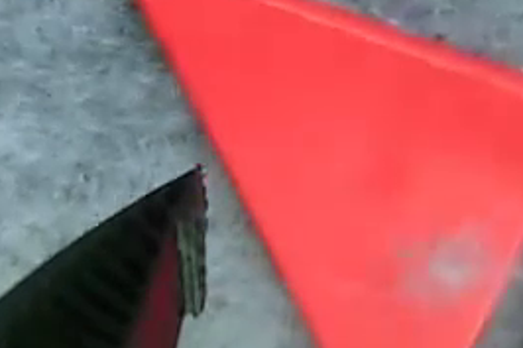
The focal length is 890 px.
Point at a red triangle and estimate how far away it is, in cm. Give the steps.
Pixel: (394, 162)
Edges: (252, 213), (522, 73)
Size in the image = √((522 − 252)² + (213 − 73)²) = 304 px
Physical size ≈ 4.1 cm
Depth = focal length × physical size ÷ size in the image = 890 × 4.1 ÷ 304 = 12.0 cm
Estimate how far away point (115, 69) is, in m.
0.130
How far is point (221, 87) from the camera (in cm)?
11.8
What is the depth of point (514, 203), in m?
0.122
